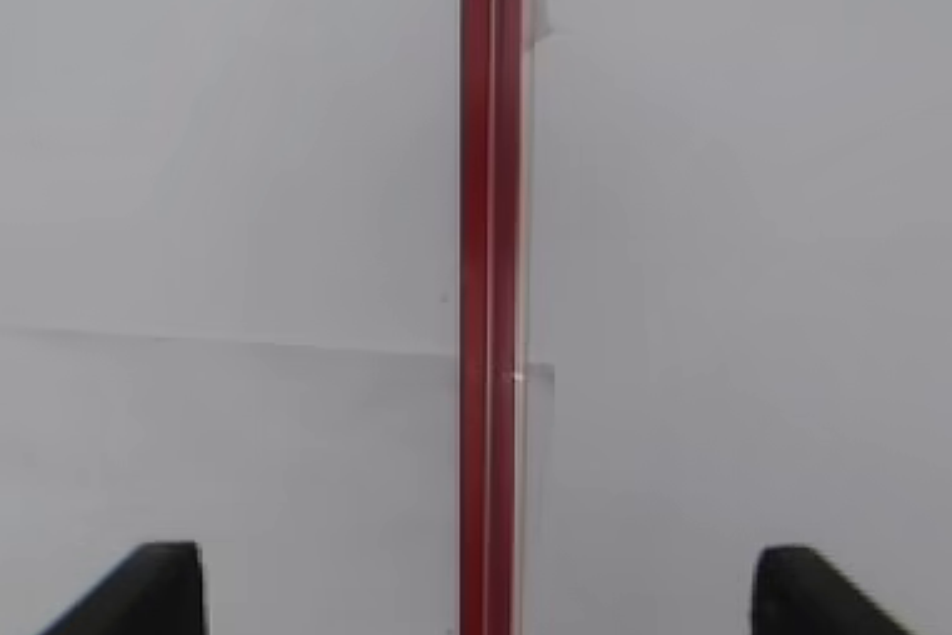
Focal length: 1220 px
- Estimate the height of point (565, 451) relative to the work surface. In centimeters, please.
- about 0.0 cm
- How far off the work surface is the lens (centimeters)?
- about 21.4 cm
